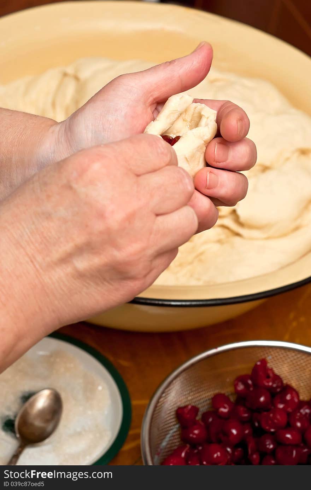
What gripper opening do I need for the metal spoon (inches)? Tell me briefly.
The breadth of the metal spoon is about 1.2 inches.
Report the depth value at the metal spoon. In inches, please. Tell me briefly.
In camera coordinates, the metal spoon has a depth of 23.7 inches.
